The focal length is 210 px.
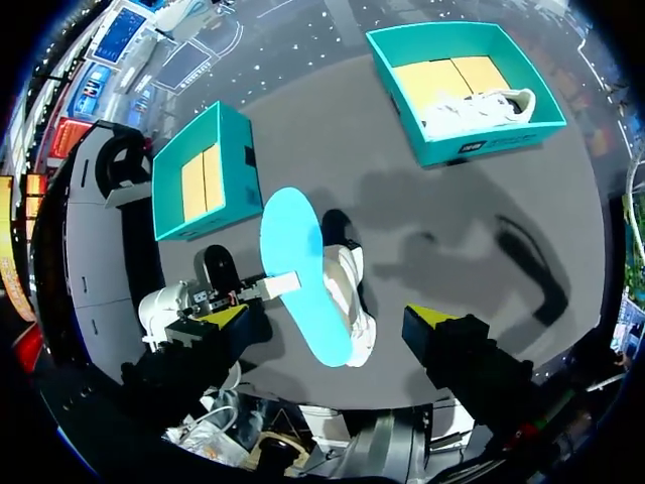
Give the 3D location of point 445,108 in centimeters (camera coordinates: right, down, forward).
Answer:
(23.5, -24.5, 32.4)

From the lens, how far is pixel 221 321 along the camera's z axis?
0.260ft

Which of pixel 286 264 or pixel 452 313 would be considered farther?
pixel 452 313

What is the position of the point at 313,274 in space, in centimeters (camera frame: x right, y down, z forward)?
(-1.6, 5.2, 26.1)

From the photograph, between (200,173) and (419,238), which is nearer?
(419,238)

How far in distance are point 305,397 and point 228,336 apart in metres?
0.64

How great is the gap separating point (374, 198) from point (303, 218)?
0.736ft

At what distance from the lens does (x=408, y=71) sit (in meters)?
0.40

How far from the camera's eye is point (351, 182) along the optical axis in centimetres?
46.6

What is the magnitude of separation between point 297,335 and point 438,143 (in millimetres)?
537

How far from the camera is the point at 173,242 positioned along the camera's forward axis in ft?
2.28

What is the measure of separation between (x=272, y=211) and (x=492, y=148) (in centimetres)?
45.1

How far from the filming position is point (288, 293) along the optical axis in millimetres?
263

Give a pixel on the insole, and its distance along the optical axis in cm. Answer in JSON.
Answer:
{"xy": [293, 253], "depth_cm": 26.9}

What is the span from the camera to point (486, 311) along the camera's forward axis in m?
0.36

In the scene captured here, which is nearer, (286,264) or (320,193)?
(286,264)

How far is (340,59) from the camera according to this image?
0.46 metres

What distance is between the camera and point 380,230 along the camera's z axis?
1.465 ft
